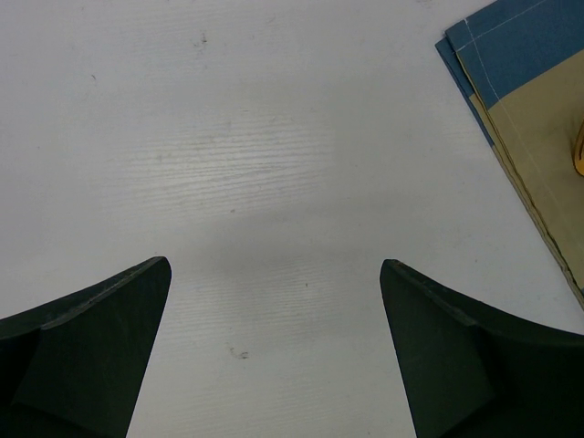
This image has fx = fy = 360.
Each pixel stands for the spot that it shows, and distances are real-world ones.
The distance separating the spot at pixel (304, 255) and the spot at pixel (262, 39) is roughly 18.7 cm.
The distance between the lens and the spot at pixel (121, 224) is 29.9 cm.
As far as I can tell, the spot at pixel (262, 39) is 29.8 cm from the camera.
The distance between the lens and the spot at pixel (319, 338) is 32.2 cm.
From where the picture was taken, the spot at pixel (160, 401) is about 31.3 cm away.
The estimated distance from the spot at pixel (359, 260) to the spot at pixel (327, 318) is 5.9 cm.
